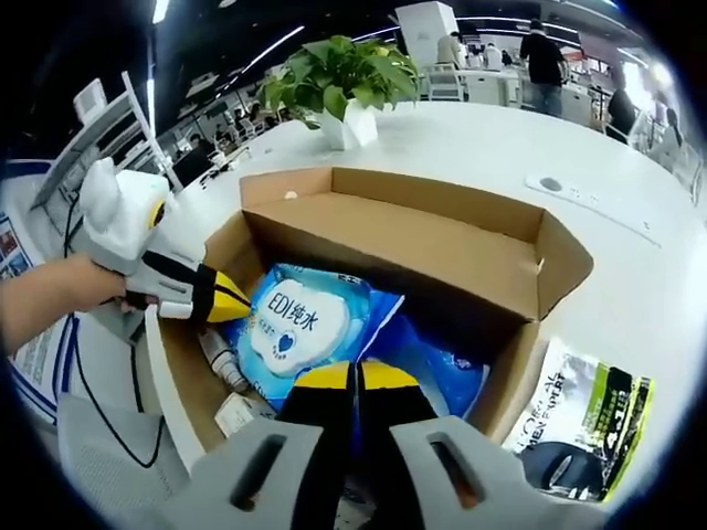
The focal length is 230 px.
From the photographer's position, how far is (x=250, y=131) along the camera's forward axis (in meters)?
4.526

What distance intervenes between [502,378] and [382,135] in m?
0.617

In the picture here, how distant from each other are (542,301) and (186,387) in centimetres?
22.9

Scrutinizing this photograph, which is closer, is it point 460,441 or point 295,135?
point 460,441

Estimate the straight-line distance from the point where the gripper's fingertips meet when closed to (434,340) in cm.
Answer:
3.9

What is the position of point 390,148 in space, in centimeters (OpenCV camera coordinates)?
(8.1, -25.2, 47.5)

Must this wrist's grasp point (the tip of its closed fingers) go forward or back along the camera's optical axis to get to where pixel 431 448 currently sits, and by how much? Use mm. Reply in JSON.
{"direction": "back", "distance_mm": 82}

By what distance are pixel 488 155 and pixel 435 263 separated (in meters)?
0.367

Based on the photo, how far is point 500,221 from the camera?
8.00 inches

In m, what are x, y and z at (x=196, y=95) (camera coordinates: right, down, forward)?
(-4.075, -4.266, 3.783)

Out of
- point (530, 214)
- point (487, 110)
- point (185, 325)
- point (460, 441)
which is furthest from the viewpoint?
point (487, 110)

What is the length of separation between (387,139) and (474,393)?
56.9 cm

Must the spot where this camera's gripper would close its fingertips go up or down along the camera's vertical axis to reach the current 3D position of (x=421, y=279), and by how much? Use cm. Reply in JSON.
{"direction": "up", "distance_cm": 4.5}

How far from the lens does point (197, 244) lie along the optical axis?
0.449m

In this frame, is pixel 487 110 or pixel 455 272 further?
pixel 487 110

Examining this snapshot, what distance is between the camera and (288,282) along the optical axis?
0.662ft

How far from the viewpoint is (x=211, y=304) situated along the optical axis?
17.8 cm

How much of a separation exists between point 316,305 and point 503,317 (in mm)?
122

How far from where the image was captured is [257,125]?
4.520 metres

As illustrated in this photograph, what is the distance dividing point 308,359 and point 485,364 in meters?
0.109

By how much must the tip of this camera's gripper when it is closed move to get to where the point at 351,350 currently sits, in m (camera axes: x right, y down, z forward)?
(-0.013, -0.002, 0.003)

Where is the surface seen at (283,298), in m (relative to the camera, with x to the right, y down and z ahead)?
(-0.060, 0.032, 0.191)

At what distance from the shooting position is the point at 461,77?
194.1 cm

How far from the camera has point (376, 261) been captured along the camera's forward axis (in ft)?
0.453

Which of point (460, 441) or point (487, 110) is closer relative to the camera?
point (460, 441)

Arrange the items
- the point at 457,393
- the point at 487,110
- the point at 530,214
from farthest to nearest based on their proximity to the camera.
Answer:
the point at 487,110
the point at 530,214
the point at 457,393

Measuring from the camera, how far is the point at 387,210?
0.255m
